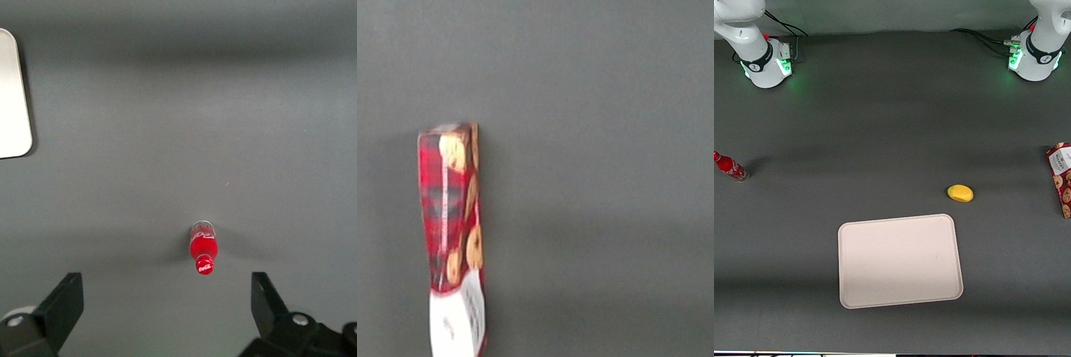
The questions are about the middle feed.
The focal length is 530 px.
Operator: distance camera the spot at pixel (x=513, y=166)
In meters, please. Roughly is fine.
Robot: about 0.52 m
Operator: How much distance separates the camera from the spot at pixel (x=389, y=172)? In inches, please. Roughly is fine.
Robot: about 20 in
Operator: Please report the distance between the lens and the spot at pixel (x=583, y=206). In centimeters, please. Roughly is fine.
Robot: about 53 cm
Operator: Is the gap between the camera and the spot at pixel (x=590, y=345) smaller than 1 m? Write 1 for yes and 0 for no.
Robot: 1
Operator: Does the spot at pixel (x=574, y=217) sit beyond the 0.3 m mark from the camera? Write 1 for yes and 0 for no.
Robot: 1
